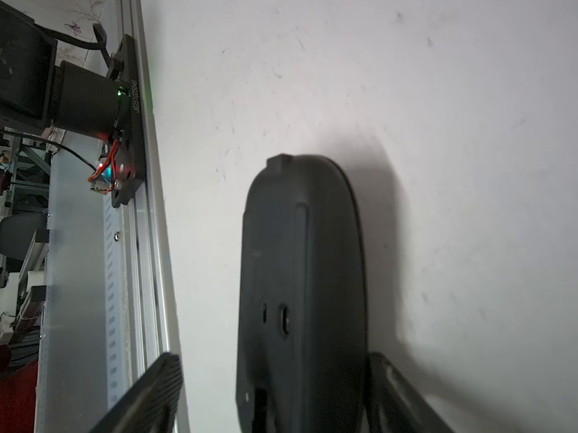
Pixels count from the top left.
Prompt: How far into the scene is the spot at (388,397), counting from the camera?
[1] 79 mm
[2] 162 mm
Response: [1]

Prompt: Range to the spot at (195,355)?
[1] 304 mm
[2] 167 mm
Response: [2]

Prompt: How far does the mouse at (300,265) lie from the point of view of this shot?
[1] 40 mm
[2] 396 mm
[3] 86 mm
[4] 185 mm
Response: [3]

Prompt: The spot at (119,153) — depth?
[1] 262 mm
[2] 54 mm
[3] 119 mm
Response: [1]

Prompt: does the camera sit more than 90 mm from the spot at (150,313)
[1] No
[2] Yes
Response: [2]

